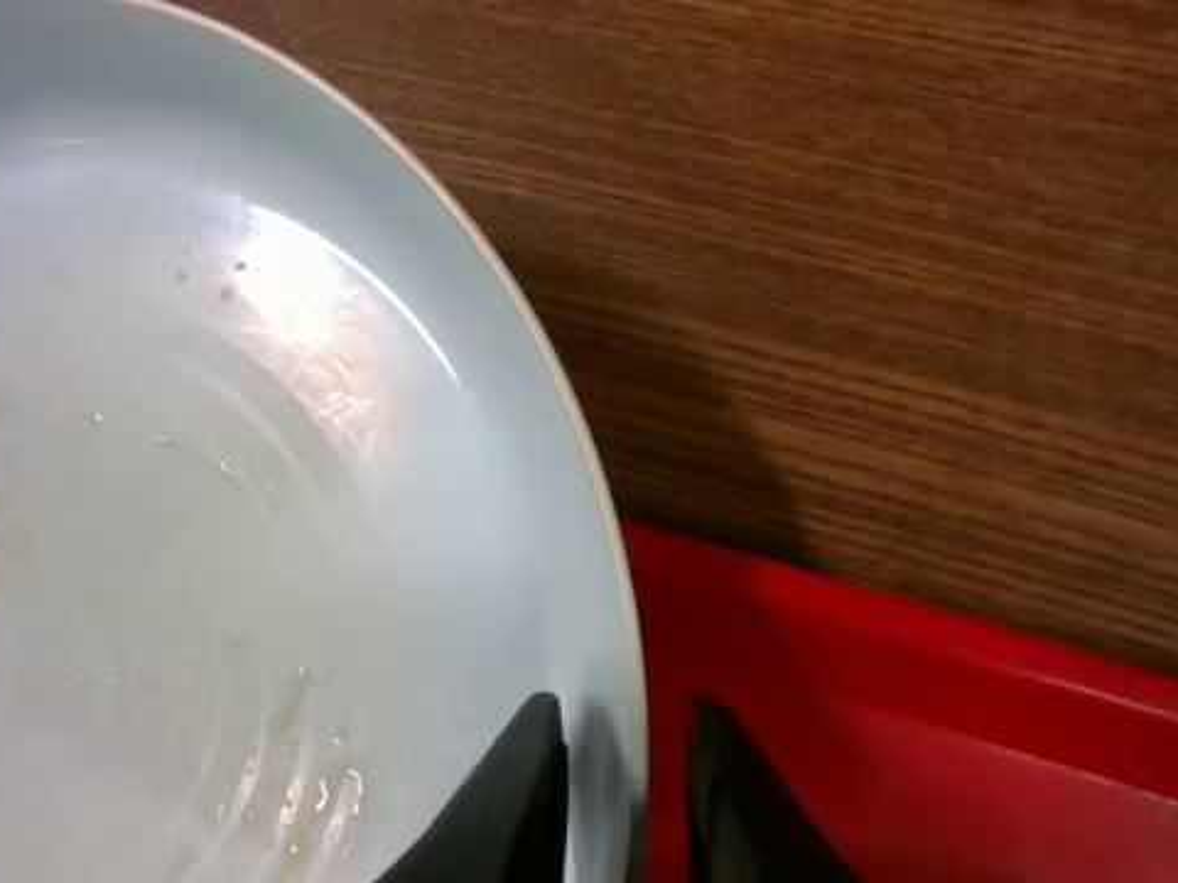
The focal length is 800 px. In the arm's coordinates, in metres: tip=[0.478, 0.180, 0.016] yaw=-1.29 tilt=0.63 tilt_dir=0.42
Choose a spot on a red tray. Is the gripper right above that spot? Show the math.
Red tray: pixel (995, 759)
Spot straight below the gripper: (639, 706)
Error right in the image ≈ 0.049 m
Error up in the image ≈ -0.006 m
Image right, in the arm's axes = (cos(yaw), sin(yaw)) = (cos(-1.29), sin(-1.29)) = (0.277, -0.961)
Image up, in the arm's axes = (-sin(yaw), cos(yaw)) = (0.961, 0.277)
Move = error right × image right + error up × image up = 0.049 × (0.277, -0.961) + (-0.006) × (0.961, 0.277) = (0.008, -0.049) m
Target = tip + move = (0.478, 0.180) + (0.008, -0.049) = (0.486, 0.131) m
Length of the move = √(0.008² + (-0.049)²) = 0.050 m
Lined up (within 0.02 m)? 0.050 ≥ 0.02, so no
